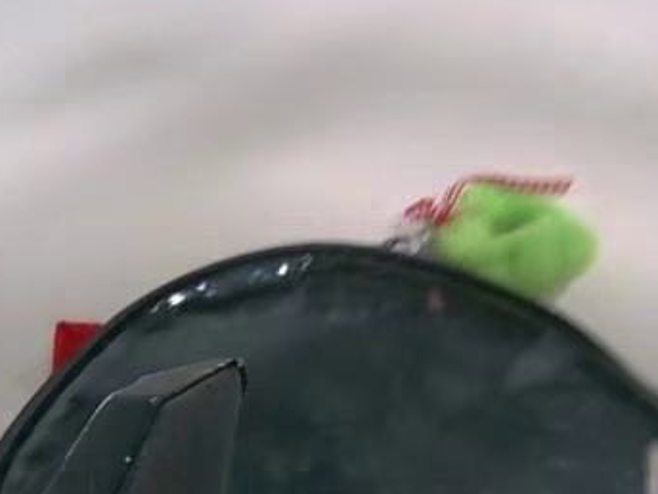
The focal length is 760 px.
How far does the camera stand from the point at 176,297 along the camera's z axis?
0.750ft

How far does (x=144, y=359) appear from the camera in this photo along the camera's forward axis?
8.25 inches

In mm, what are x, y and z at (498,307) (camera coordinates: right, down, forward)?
(51, 18, 225)

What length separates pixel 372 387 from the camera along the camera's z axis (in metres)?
0.21

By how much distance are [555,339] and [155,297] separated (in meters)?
0.12

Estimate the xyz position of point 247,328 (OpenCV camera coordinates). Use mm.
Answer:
(-23, 24, 221)

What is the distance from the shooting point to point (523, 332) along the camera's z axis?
0.22 metres

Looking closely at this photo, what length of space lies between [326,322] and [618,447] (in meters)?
0.09

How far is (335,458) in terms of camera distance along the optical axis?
0.624 feet

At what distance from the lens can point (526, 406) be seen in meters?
0.20

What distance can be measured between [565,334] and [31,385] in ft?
0.49

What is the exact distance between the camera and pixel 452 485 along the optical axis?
0.602 ft

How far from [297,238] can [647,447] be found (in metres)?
0.14

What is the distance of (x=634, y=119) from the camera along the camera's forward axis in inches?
13.61

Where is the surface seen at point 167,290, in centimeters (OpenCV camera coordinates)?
(-4.7, 1.3, 23.0)

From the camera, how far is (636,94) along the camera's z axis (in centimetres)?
36.5
